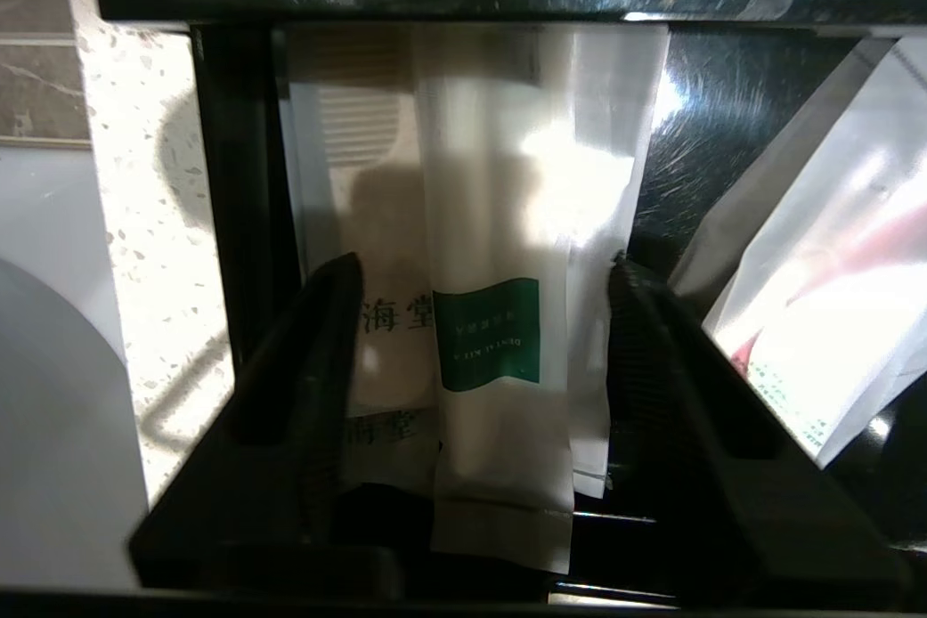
### If this photo were rotated 90 degrees clockwise, would the long white packet seen at <872, 278> be below or above the green label seen at <488, 334>?
below

### Which way would a fan aimed from the long white packet seen at <872, 278> at the green label seen at <488, 334> push the air, left or right as seen by the camera?
left

